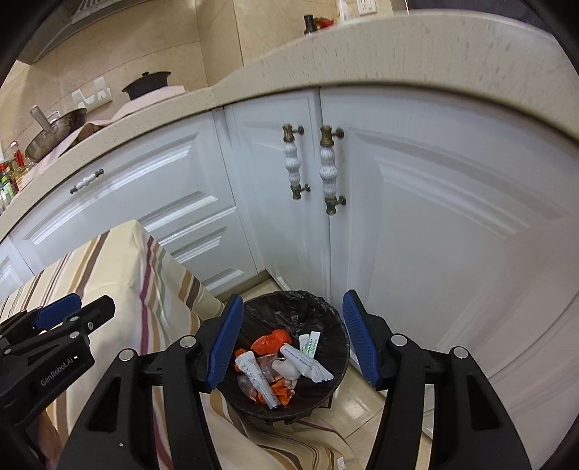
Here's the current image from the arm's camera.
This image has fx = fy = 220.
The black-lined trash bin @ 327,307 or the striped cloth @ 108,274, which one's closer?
The striped cloth is the nearer one.

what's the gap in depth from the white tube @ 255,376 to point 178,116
Just about 0.070 m.

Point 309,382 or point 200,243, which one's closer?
Point 309,382 is closer.

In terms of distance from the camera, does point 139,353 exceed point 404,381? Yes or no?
Yes.

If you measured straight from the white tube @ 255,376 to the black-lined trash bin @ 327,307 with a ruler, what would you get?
Best guess: 0.199 m.

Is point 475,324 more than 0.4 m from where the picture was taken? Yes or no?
No.

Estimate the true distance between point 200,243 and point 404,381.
It's about 0.710 m.

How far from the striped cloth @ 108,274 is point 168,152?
I'd say 0.384 m.

